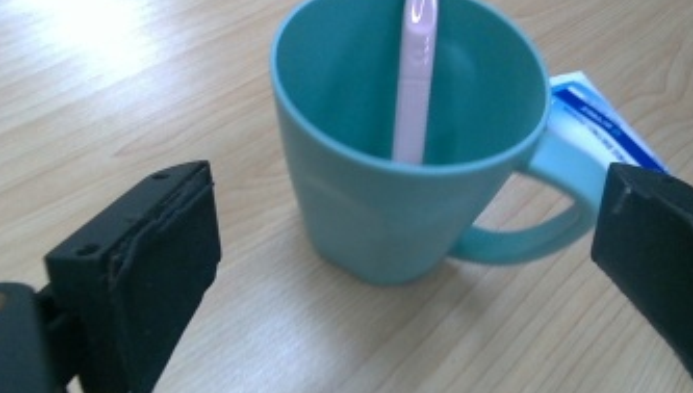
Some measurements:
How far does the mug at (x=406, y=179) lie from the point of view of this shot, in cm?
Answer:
11.9
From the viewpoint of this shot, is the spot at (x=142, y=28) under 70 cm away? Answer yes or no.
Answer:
yes
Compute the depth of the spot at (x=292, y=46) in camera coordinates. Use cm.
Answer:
15.1
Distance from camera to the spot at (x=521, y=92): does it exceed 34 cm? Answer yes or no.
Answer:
no
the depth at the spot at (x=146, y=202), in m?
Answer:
0.082
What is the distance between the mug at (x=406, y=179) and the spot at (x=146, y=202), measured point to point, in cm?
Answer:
6.4
